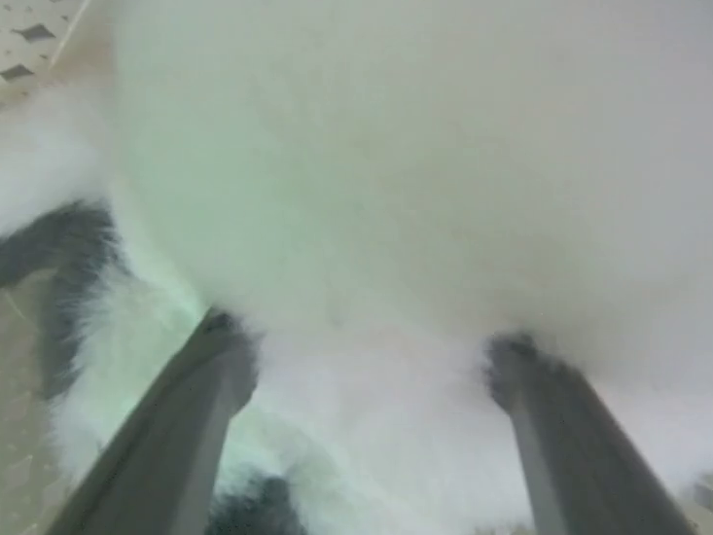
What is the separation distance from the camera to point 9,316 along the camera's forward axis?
0.156 meters

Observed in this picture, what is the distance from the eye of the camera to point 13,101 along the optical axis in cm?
13.4

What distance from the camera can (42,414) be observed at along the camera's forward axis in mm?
156

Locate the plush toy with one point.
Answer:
(503,112)

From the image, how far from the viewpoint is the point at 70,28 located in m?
0.133

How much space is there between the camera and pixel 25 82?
134mm

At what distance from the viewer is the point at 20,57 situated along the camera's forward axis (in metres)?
0.128

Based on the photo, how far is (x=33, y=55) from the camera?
0.427ft

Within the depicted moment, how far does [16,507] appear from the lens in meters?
0.141
